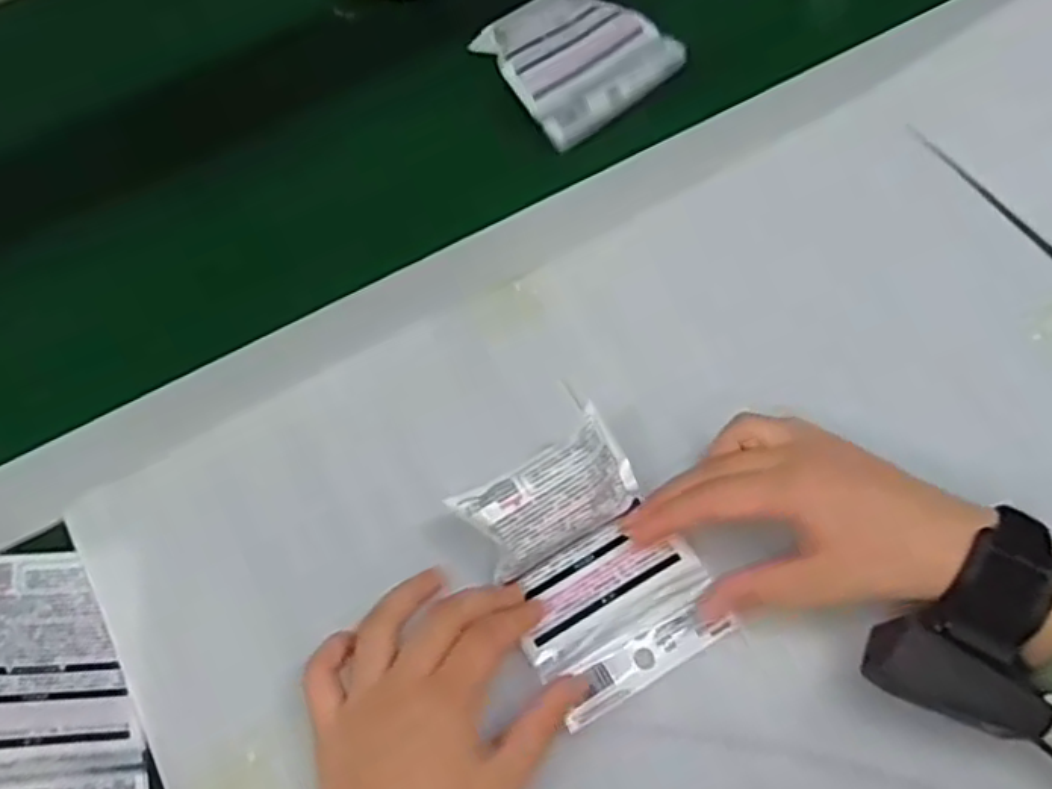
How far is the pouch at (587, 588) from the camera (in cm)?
43.3
